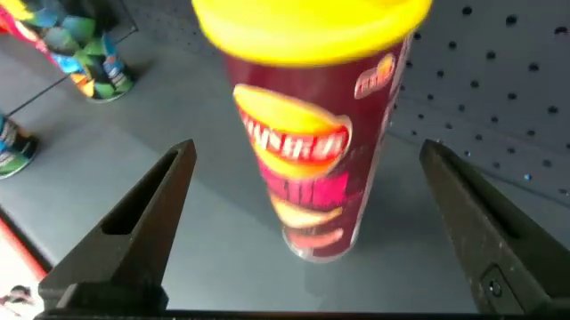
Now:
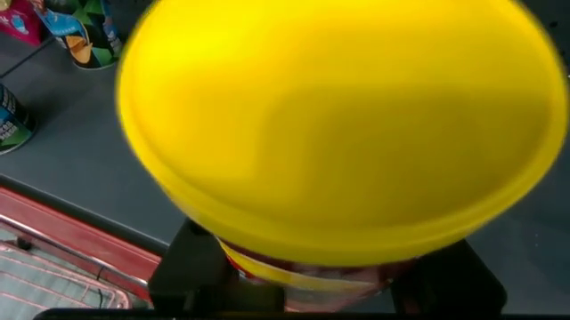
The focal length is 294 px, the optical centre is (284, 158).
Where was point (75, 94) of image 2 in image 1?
[76, 125]
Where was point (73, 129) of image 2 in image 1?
[61, 160]
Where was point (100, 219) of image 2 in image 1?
[45, 258]
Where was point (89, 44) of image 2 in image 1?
[91, 81]
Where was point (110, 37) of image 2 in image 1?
[112, 75]
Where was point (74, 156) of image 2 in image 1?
[50, 189]
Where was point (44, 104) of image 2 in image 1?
[49, 132]
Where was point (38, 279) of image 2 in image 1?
hidden
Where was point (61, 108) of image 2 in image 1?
[60, 137]
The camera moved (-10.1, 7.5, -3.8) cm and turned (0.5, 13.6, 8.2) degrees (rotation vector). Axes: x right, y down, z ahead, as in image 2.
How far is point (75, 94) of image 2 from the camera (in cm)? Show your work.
In image 1: (76, 125)
Lens distortion: small
Corrected for the turn = (76, 125) rotated by (-0.5, -13.6, -8.2) degrees = (-56, 163)
Parallax in x = -56 - 75 = -131 px
Pixels from centre = -56 - 284 = -340 px
Depth = (focal length * move right - pixels from centre * move ahead) / parallax = (294 * (-10.1) - (-340) * (-3.8)) / (-131) = (-2969.4 - 1292) / (-131) = -4261.4 / (-131) = 32.5 cm
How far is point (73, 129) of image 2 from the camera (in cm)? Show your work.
In image 1: (61, 160)
Lens distortion: small
Corrected for the turn = (61, 160) rotated by (-0.5, -13.6, -8.2) degrees = (-72, 209)
Parallax in x = -72 - 73 = -145 px
Pixels from centre = -72 - 284 = -356 px
Depth = (focal length * move right - pixels from centre * move ahead) / parallax = (294 * (-10.1) - (-356) * (-3.8)) / (-145) = (-2969.4 - 1352.8) / (-145) = -4322.2 / (-145) = 29.8 cm
